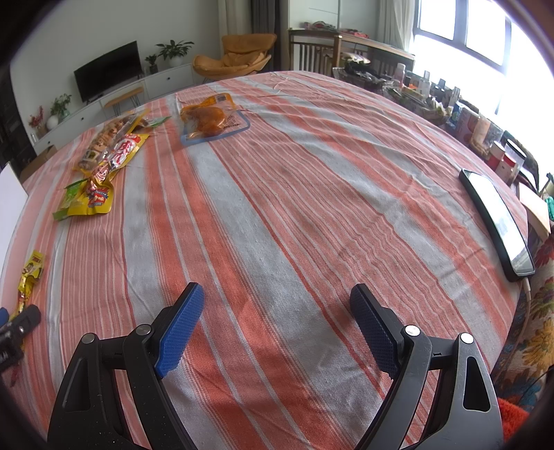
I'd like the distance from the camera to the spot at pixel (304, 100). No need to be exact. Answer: 13 inches
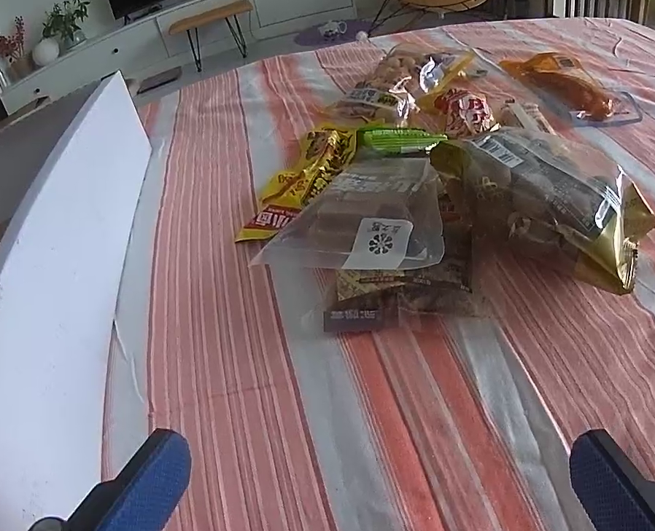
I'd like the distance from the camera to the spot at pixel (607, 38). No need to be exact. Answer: 21 inches
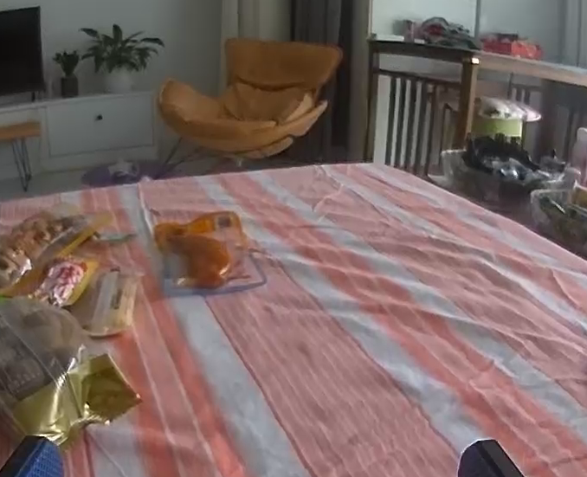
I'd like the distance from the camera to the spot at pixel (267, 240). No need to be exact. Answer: 21 inches
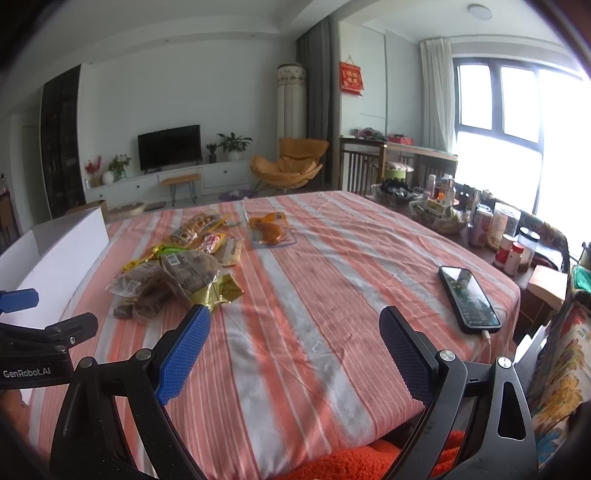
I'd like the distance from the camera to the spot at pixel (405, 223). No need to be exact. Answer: 22 inches
